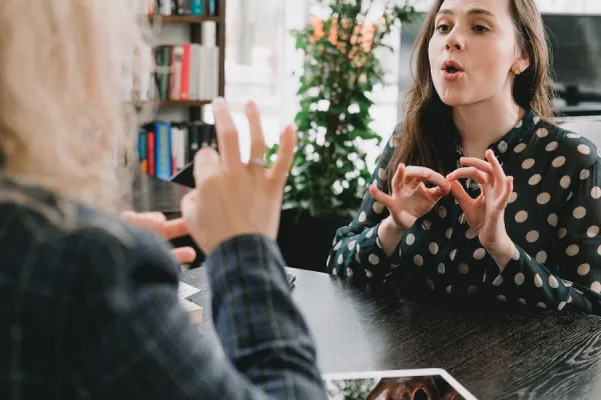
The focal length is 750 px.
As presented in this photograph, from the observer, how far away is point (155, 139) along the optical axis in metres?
4.06

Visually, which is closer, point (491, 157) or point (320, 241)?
point (491, 157)

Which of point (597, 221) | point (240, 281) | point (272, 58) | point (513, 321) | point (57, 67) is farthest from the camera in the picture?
point (272, 58)

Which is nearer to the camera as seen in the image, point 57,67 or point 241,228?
point 57,67

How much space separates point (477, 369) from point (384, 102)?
3840mm

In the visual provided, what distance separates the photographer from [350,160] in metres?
3.84

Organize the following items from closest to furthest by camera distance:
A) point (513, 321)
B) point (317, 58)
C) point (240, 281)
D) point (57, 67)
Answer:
1. point (57, 67)
2. point (240, 281)
3. point (513, 321)
4. point (317, 58)

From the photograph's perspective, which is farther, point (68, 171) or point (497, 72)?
point (497, 72)

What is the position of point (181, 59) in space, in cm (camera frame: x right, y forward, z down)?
(-64, 403, -76)

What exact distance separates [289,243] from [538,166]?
2.22 meters

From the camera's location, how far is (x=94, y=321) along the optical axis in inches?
20.3

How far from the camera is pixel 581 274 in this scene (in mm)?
1652

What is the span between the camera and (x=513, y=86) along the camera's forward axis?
1.94 m

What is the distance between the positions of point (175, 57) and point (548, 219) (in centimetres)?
271

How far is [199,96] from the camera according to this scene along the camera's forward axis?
412 centimetres

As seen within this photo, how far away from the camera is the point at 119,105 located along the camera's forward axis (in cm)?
68

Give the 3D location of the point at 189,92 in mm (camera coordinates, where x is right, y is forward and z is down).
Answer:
(-606, 4090, -589)

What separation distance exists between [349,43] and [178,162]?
115 cm

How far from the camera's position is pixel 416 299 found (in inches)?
59.7

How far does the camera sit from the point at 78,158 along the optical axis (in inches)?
23.8

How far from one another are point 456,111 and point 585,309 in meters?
0.61

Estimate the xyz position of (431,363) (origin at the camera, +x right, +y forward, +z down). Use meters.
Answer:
(0.21, 1.20, 0.26)

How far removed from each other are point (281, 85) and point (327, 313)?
349 centimetres
